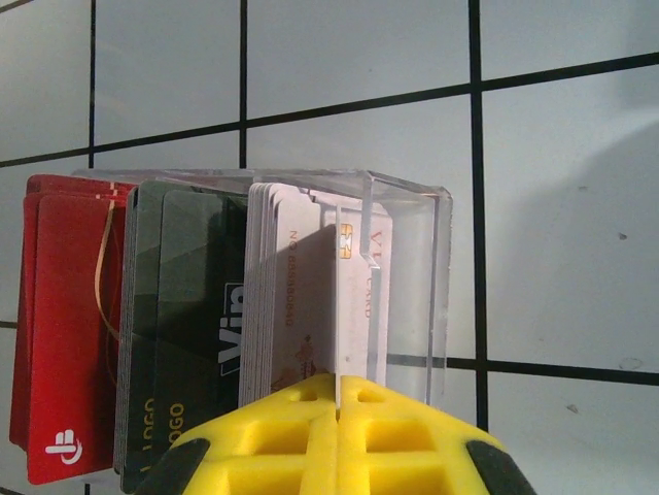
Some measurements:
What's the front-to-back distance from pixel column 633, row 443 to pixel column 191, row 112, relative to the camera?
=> 7.1 cm
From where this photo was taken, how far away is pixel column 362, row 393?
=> 8.2 cm
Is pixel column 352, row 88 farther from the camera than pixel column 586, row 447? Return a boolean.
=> true
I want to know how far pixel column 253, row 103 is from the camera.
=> 18.3 cm
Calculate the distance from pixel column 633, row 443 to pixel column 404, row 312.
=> 8.1 cm
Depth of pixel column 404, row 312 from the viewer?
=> 15.0 cm
